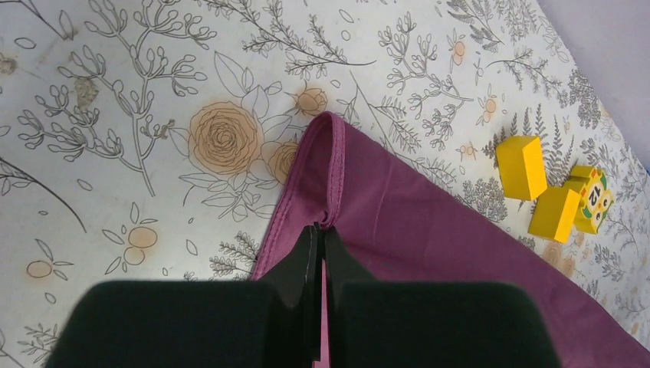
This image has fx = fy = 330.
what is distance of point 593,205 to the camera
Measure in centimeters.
Roughly 34.4cm.
